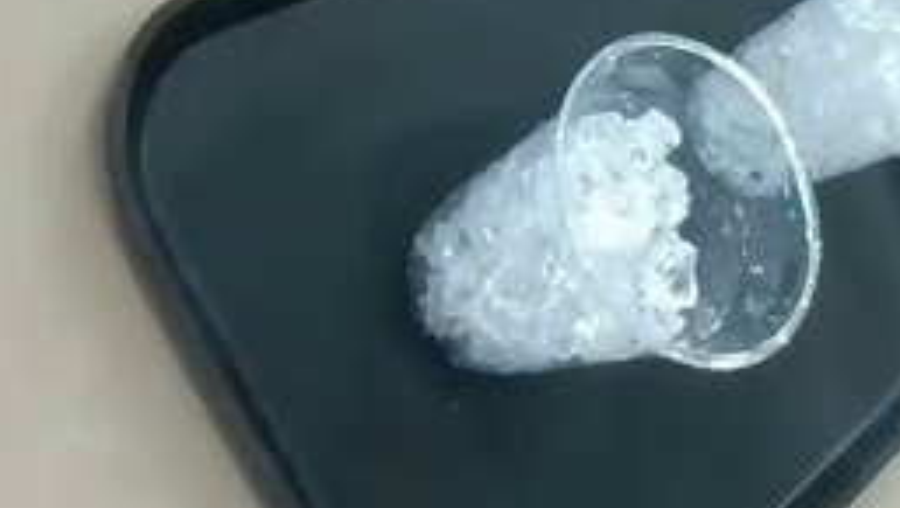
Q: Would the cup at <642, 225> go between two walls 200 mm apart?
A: Yes
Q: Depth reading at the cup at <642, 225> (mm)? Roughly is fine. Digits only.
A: 350
